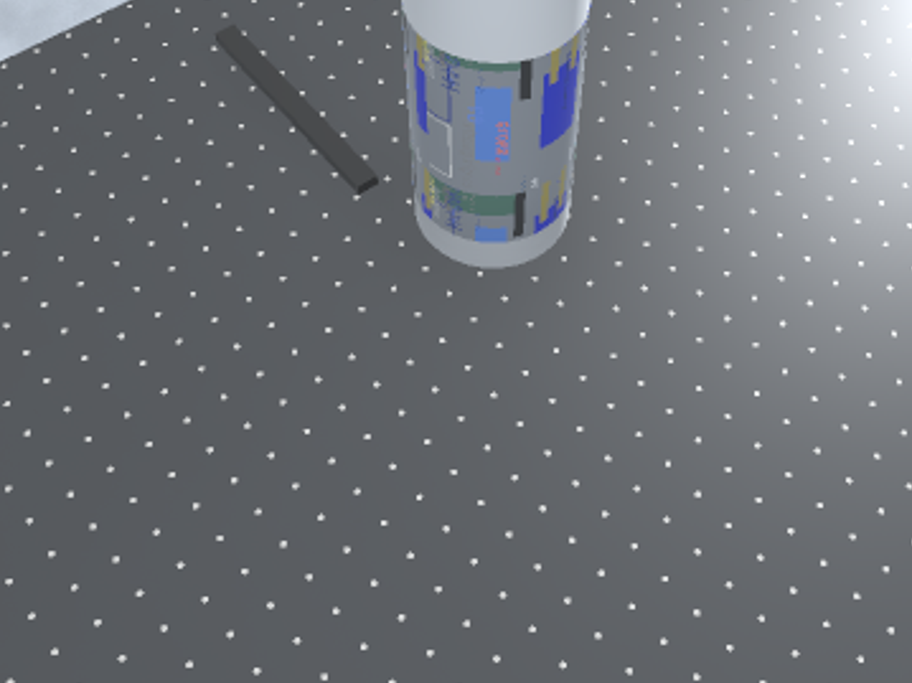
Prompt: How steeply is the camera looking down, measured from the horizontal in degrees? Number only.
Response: 58

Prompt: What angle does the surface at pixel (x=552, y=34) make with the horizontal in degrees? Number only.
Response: 90

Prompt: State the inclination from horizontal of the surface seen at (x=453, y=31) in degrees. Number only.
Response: 90

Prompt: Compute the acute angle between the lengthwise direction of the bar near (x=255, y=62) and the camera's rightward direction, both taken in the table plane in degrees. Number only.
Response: 53

